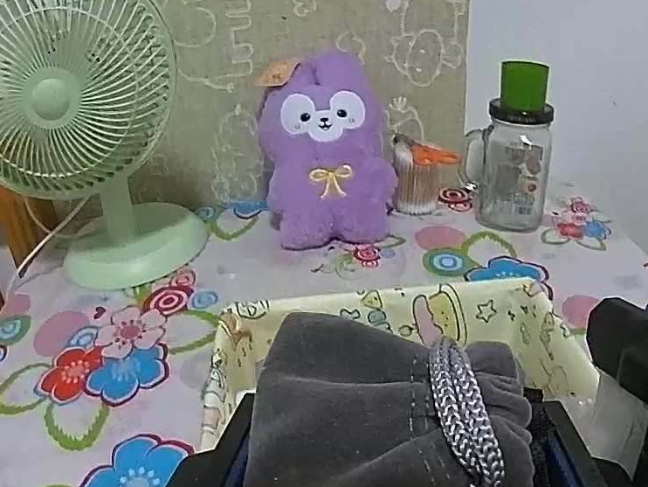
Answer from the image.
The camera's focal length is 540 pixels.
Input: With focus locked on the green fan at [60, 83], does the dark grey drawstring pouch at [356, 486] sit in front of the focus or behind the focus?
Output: In front of the focus.
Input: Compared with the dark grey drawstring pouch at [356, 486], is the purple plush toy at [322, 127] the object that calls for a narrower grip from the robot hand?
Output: No.
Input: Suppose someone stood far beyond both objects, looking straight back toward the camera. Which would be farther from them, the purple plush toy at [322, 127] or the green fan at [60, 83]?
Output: The green fan.
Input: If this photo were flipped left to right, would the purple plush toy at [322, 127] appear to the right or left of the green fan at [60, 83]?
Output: Left.
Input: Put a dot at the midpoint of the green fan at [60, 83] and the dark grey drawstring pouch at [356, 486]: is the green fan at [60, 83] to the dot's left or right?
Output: Left.
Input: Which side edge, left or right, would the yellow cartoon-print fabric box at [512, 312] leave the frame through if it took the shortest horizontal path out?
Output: Right.
